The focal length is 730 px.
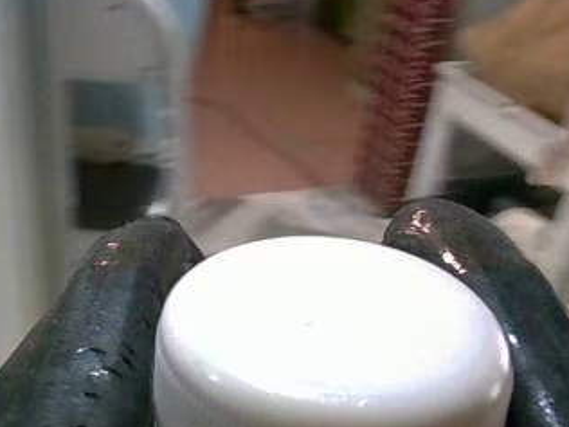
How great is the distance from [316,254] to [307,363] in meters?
0.014

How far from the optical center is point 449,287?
67 millimetres

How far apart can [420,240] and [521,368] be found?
20mm

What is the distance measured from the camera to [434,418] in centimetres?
5.6

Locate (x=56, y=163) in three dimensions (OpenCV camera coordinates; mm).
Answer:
(-227, -50, 713)

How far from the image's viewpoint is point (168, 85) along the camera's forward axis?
868 millimetres

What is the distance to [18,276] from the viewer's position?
744mm

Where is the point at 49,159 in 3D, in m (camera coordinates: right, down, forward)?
(-0.231, -0.053, 0.703)

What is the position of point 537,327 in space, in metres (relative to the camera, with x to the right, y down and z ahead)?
(0.023, 0.010, 0.069)

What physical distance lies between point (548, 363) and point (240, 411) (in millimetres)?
28

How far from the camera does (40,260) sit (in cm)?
74.3

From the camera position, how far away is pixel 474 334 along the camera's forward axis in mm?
62

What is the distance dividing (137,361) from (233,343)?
1.0 cm

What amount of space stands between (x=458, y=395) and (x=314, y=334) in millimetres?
12

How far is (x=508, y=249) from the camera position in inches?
3.17

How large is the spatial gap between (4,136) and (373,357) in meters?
0.673

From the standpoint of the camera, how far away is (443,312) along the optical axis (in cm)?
6.4

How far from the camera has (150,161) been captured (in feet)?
2.931
